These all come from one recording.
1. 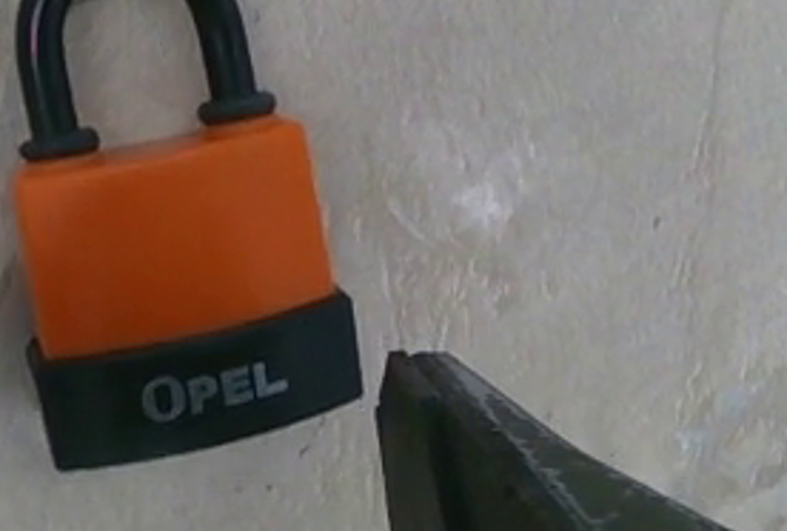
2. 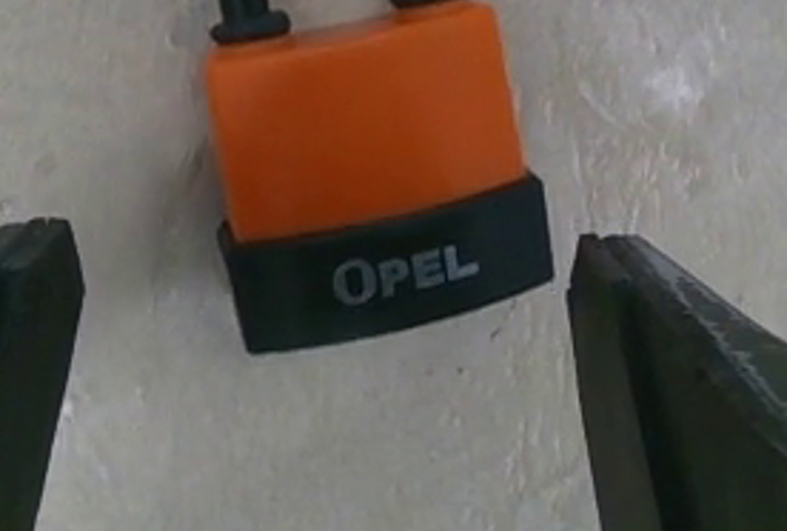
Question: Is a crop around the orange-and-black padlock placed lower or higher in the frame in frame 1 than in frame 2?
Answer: lower

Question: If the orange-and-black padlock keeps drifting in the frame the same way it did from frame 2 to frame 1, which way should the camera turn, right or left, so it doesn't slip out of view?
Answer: left

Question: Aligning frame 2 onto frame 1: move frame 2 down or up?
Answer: down

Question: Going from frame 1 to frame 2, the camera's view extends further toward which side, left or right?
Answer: left

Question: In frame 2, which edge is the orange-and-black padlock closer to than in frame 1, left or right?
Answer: right

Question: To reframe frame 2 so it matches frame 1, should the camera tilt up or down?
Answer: up

